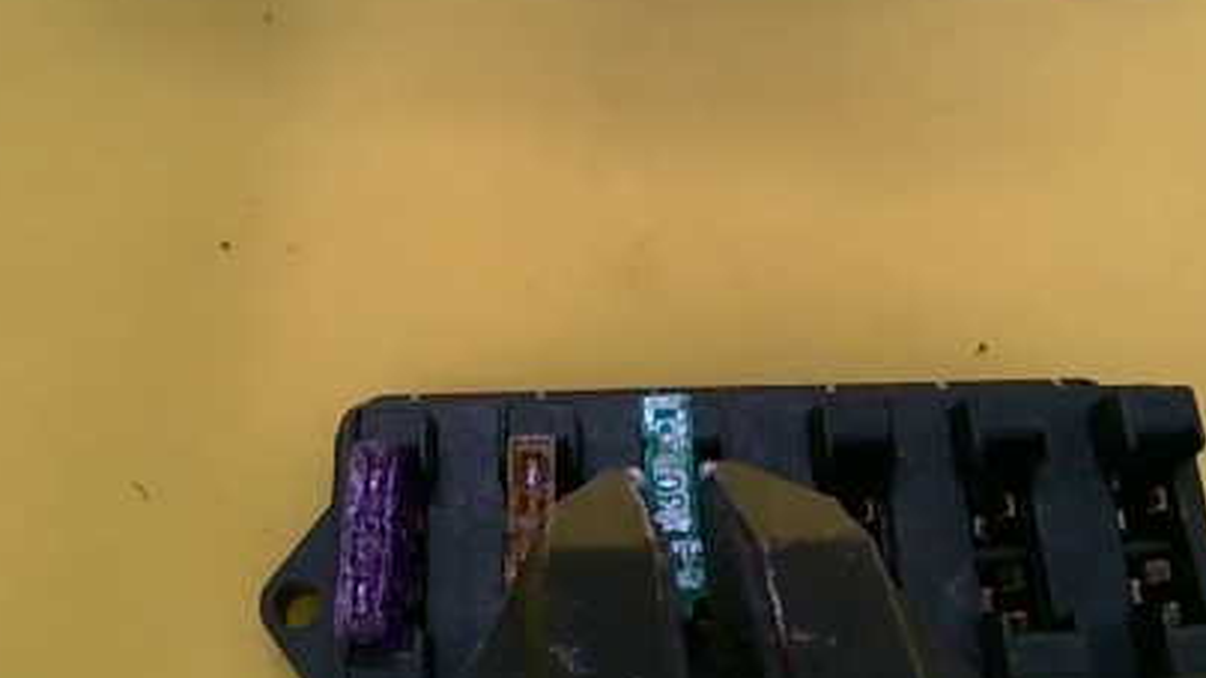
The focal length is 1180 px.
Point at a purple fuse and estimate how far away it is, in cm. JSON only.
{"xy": [383, 476], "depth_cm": 12.3}
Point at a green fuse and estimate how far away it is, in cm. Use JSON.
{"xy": [664, 410], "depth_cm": 12.8}
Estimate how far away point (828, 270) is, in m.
0.159
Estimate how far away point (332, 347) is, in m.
0.152
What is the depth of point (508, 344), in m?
0.153
